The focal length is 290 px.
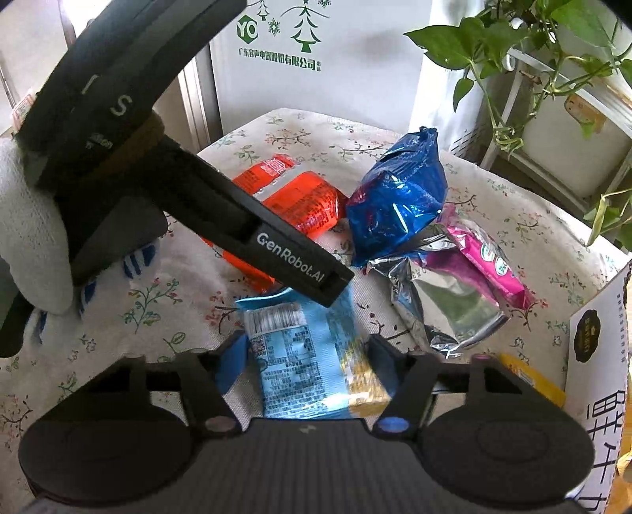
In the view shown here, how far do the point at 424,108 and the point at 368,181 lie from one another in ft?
0.69

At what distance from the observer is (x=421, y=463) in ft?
0.14

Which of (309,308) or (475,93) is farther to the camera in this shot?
(475,93)

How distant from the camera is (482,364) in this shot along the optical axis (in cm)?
7.6

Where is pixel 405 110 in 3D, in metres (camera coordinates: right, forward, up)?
(0.115, 0.295, 0.187)

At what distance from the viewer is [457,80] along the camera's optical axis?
0.30 metres

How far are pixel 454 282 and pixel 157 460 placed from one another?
0.16 m

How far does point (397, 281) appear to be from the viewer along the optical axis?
16.7 centimetres

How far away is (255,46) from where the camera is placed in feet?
1.30

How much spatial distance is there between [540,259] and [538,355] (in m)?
0.10

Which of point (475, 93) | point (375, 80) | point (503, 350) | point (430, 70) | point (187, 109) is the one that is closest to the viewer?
point (503, 350)

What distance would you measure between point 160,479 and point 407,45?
365 millimetres

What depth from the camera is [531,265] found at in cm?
20.6

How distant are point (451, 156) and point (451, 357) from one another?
0.838 ft

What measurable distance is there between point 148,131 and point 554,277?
30.3 cm

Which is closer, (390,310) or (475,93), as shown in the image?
(390,310)

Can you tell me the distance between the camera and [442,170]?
0.17 m

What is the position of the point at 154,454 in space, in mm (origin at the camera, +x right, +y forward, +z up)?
(-29, 42, -35)

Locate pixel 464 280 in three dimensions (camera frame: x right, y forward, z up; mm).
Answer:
(93, 157, -6)

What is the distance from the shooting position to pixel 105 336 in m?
0.16

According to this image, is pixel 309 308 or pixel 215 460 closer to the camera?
pixel 215 460

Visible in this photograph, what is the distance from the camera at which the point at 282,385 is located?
121mm

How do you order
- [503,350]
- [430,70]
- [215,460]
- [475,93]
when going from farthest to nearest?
1. [475,93]
2. [430,70]
3. [503,350]
4. [215,460]
